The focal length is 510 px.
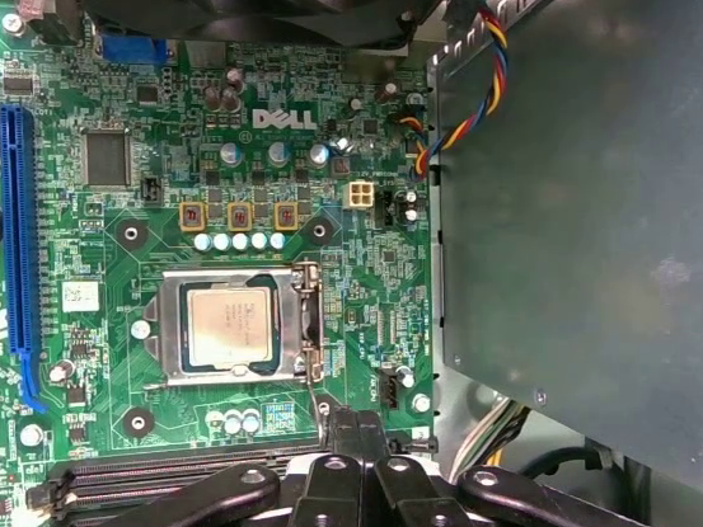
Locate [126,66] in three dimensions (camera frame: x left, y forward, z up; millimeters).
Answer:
(88, 194, 77)

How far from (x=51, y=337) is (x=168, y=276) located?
1.96 inches

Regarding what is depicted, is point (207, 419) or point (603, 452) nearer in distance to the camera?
point (207, 419)

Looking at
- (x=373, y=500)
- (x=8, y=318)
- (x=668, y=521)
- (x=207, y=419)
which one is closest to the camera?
(x=373, y=500)

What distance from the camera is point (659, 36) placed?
0.377 ft

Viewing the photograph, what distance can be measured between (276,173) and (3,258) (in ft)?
0.360

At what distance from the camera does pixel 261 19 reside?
0.505ft

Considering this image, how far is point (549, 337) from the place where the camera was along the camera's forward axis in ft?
0.515

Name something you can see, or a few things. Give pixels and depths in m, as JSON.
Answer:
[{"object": "green motherboard", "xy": [120, 200], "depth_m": 0.194}, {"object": "cpu", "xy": [230, 325], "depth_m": 0.199}, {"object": "grey power supply box", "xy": [589, 211], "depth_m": 0.139}]

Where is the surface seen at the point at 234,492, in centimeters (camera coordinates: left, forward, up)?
(2.3, 9.8, -4.6)

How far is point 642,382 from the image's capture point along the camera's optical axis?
12.2cm

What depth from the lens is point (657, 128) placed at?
0.116 meters

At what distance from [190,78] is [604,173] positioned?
156 mm

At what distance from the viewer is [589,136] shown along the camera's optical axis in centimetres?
13.8

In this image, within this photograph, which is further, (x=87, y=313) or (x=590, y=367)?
(x=87, y=313)

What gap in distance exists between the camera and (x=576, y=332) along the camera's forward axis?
0.145 meters

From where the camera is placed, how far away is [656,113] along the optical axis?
0.116 m
